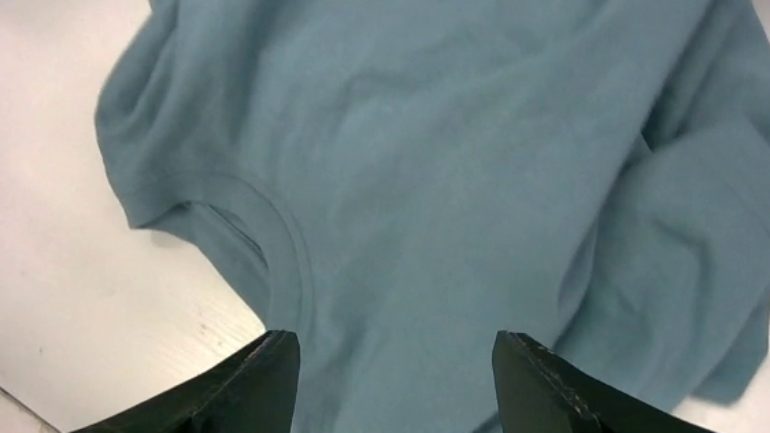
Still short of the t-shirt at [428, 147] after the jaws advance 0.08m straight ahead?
yes

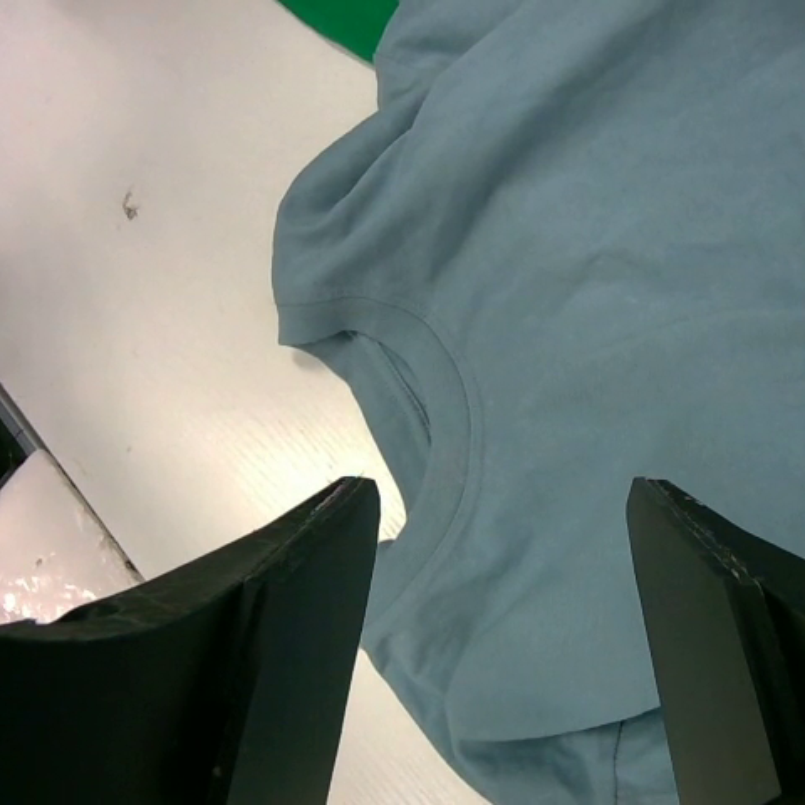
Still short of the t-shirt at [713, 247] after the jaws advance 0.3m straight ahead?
no

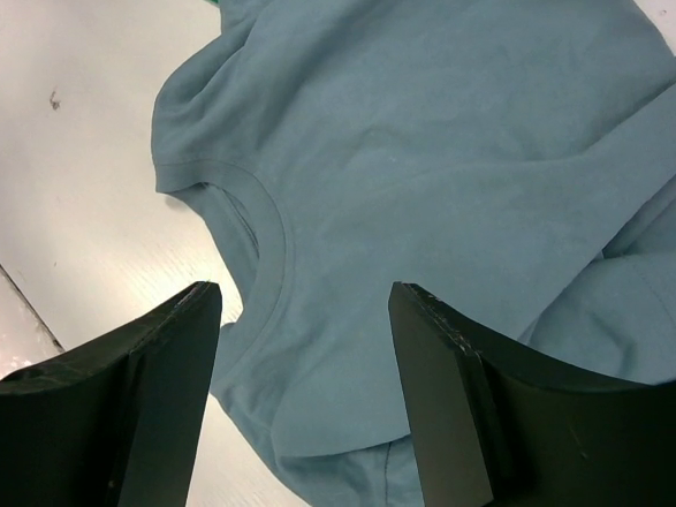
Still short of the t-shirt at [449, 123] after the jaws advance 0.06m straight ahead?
yes

